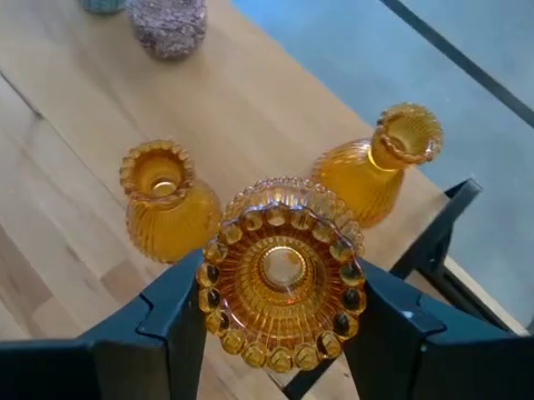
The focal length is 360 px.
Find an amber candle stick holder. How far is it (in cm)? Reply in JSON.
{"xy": [280, 273], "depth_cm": 8.5}
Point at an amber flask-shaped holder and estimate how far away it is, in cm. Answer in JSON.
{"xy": [174, 205], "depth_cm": 19.5}
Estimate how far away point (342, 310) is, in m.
0.081
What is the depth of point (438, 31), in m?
1.614
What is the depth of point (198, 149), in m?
0.288
